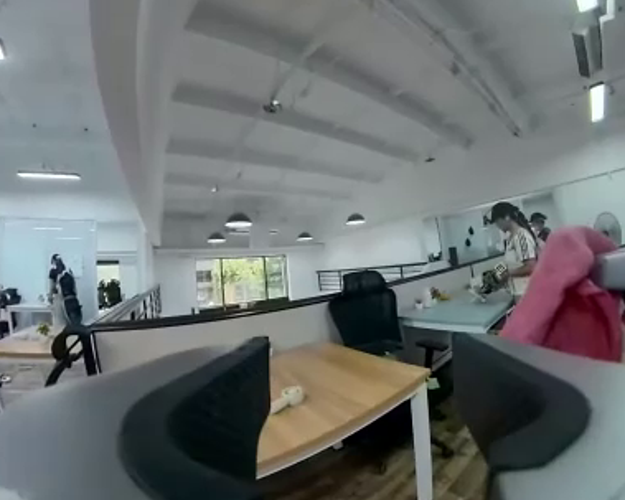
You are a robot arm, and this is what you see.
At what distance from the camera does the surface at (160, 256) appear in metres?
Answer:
6.26
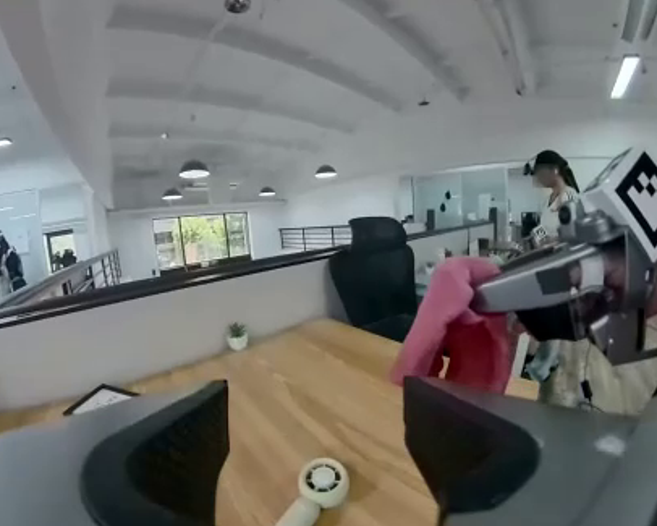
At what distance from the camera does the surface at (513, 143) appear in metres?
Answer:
3.88
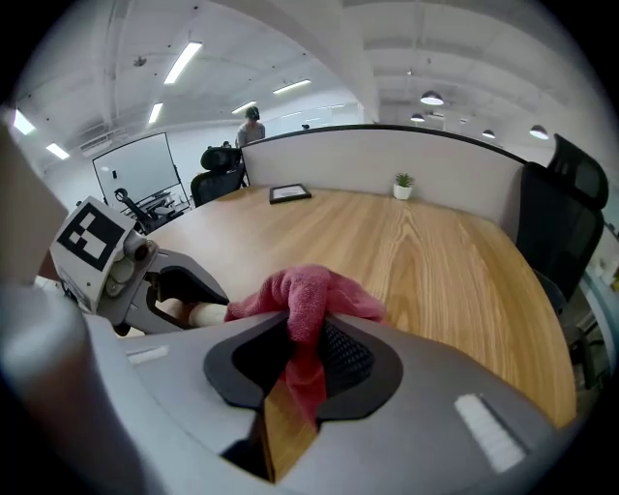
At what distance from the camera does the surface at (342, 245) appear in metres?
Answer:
0.27
